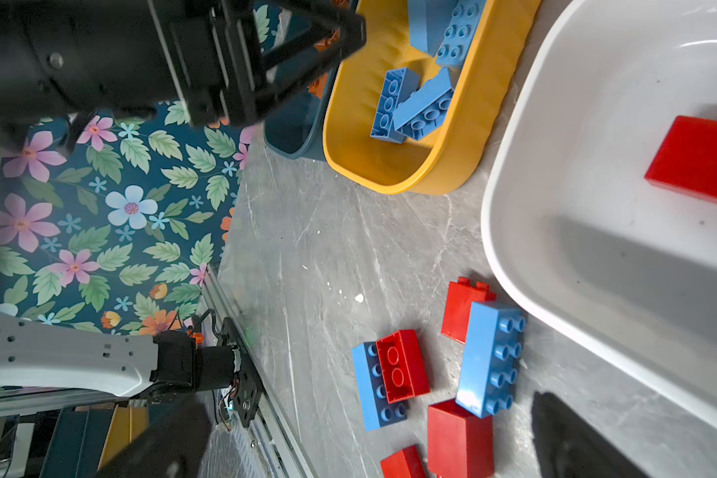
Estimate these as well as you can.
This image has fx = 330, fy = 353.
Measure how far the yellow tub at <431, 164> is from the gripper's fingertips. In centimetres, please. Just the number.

15.9

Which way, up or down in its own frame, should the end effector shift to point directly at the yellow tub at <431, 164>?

up

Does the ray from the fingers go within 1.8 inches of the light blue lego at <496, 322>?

No

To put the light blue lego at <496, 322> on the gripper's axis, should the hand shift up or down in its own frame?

down

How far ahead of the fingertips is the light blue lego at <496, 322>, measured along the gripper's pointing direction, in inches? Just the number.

3.8

